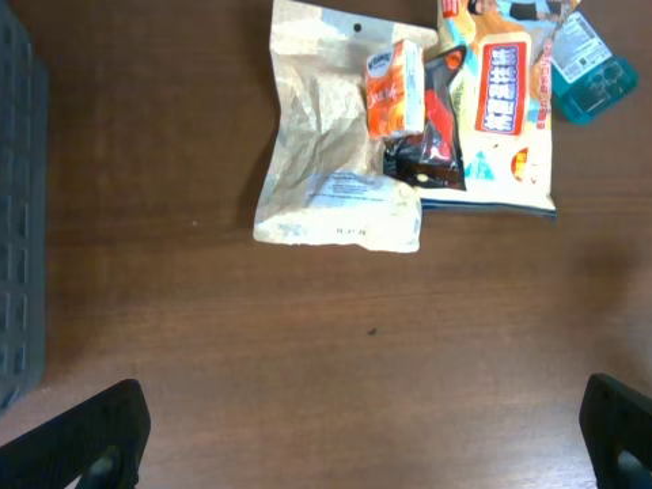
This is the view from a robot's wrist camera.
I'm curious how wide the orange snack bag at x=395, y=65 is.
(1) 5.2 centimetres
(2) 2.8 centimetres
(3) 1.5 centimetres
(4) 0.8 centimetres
1
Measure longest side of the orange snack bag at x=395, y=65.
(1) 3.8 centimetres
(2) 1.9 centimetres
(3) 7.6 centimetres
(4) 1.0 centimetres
3
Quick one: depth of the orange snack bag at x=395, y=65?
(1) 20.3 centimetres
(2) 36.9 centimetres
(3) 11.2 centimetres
2
